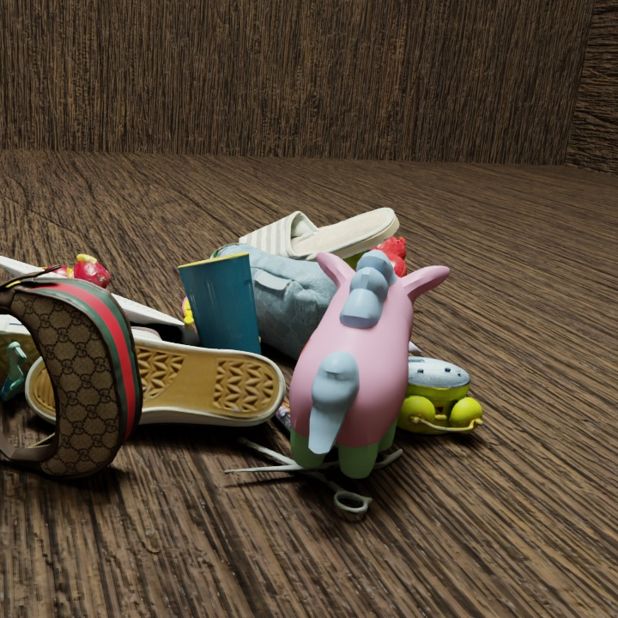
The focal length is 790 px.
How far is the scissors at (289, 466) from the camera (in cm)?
65.9
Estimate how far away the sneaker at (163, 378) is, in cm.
72.7
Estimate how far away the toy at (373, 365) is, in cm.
66.0
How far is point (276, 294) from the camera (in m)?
0.867
